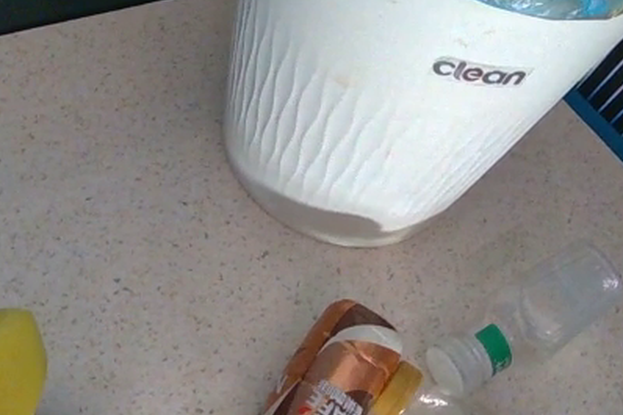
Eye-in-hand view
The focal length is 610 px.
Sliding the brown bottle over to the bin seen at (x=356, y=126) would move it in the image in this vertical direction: up.
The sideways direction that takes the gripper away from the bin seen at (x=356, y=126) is left.
